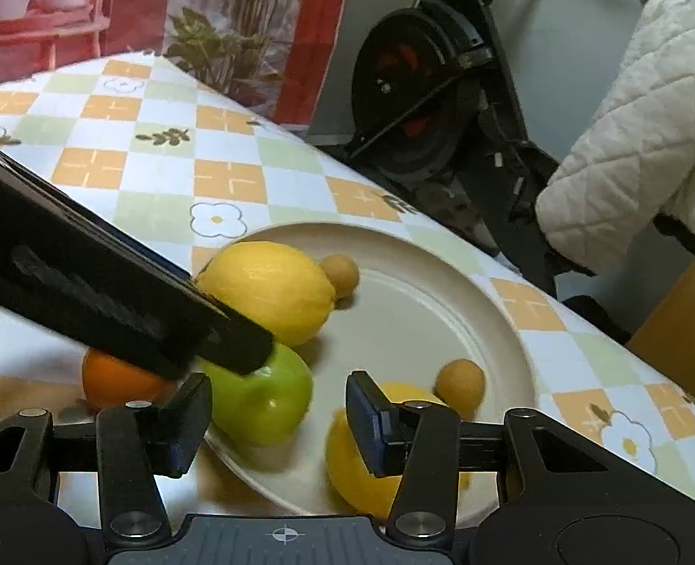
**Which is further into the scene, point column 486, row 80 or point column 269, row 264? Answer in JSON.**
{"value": "point column 486, row 80"}

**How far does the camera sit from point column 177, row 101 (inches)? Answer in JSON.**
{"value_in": 17.3}

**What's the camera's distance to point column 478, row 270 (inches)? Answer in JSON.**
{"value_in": 14.6}

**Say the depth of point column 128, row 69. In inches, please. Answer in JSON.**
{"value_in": 18.5}

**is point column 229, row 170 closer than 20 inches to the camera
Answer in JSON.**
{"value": true}

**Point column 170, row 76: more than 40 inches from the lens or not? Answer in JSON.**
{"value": false}

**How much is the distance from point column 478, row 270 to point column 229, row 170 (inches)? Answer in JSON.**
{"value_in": 8.3}

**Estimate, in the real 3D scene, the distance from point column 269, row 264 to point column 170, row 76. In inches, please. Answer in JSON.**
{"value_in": 14.9}

